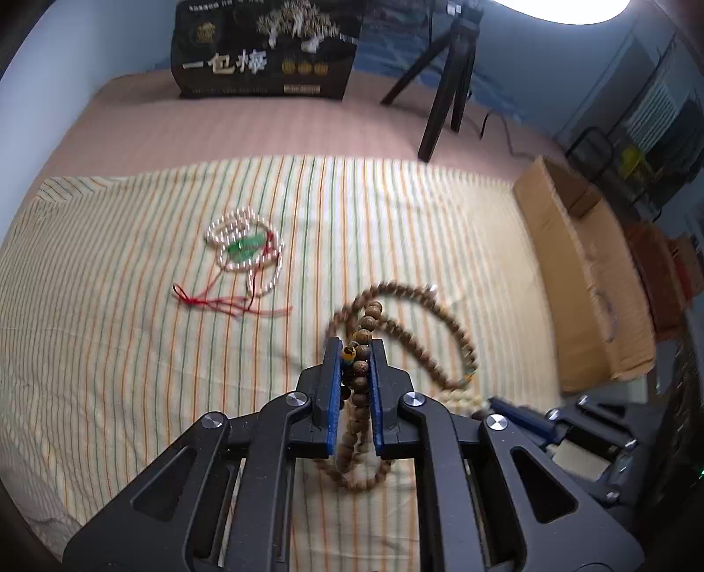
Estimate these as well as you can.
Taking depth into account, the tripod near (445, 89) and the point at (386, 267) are 213mm apart.
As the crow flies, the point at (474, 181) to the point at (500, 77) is 1618mm.
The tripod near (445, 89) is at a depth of 230mm.
